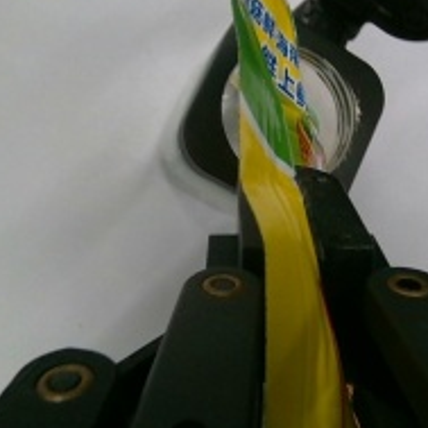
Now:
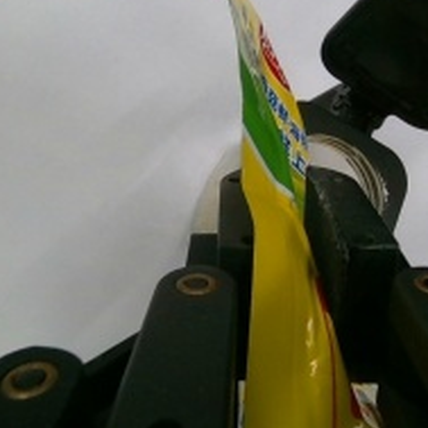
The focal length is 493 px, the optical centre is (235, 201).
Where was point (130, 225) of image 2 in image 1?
[94, 147]
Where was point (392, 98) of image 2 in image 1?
[370, 3]
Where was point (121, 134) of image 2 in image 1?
[84, 50]
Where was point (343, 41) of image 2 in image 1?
out of view
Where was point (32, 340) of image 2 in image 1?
out of view
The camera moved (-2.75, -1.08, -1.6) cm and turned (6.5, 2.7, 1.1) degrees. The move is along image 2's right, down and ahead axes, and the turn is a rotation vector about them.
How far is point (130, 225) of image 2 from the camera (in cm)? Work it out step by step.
In image 1: (94, 147)
Lens distortion: small
Without the rotation = (94, 147) rotated by (-6.5, -2.7, -1.1) degrees = (69, 206)
Parallax in x = 69 - 130 = -61 px
Pixels from centre = 69 - 235 = -166 px
Depth = (focal length · move right - pixels from centre · move ahead) / parallax = (493 · (-2.75) - (-166) · (-1.6)) / (-61) = (-1355.75 - 265.6) / (-61) = -1621.35 / (-61) = 26.6 cm
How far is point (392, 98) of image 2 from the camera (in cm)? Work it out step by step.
In image 1: (370, 3)
Lens distortion: small
Without the rotation = (370, 3) rotated by (-6.5, -2.7, -1.1) degrees = (338, 65)
Parallax in x = 338 - 392 = -54 px
Pixels from centre = 338 - 235 = 103 px
Depth = (focal length · move right - pixels from centre · move ahead) / parallax = (493 · (-2.75) - 103 · (-1.6)) / (-54) = (-1355.75 - (-164.8)) / (-54) = -1190.95 / (-54) = 22.1 cm
